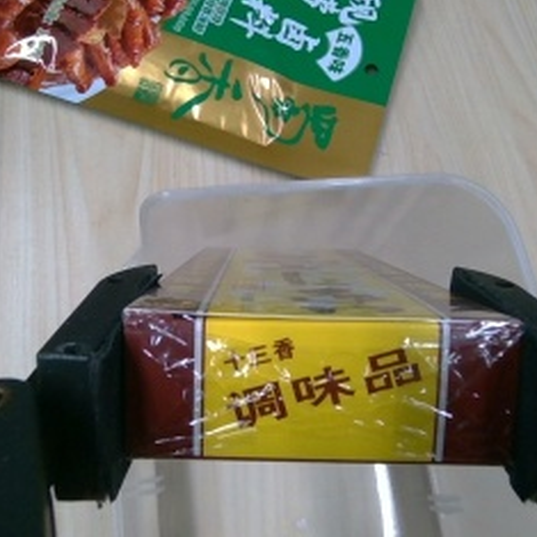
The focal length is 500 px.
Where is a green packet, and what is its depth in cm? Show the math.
Position in the image: (245, 69)
Edges: (19, 83), (391, 83)
Span in the image = 391 - 19 = 372 px
True span ~ 20.7 cm
Depth = focal length * true span / span in the image = 500 * 20.7 / 372 = 27.8 cm
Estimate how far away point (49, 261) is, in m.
0.240
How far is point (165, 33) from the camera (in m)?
0.277
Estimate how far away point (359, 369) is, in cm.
6.9
